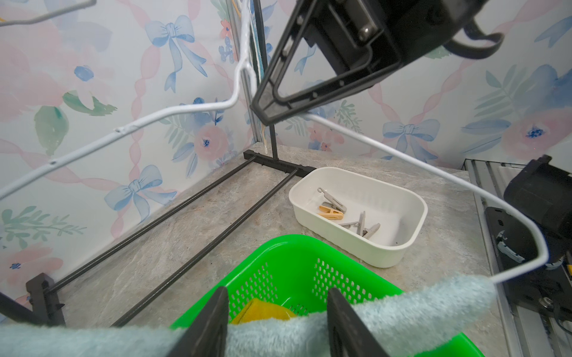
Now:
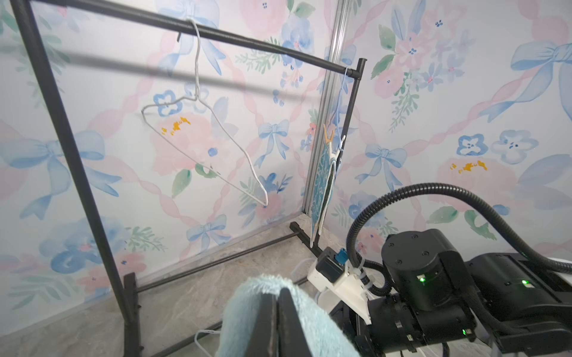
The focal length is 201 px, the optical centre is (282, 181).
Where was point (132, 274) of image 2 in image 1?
[41, 275]
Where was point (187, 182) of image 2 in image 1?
[62, 126]
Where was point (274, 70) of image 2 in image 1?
out of view
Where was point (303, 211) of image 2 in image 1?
[256, 141]
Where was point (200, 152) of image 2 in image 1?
[62, 75]
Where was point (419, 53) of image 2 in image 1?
out of view
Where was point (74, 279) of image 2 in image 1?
out of view
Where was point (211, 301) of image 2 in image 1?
[164, 258]
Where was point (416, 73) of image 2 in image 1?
out of view
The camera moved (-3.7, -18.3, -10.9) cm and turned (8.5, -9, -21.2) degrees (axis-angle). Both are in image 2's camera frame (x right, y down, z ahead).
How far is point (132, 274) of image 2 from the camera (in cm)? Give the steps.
Same point in image 1: (41, 275)
Lens distortion: small, but non-square pixels can throw off triangulation
Depth by eye ≈ 57.2 cm
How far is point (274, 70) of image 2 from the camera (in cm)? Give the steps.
Same point in image 1: out of view, so can't triangulate
Depth by eye ≈ 66.2 cm
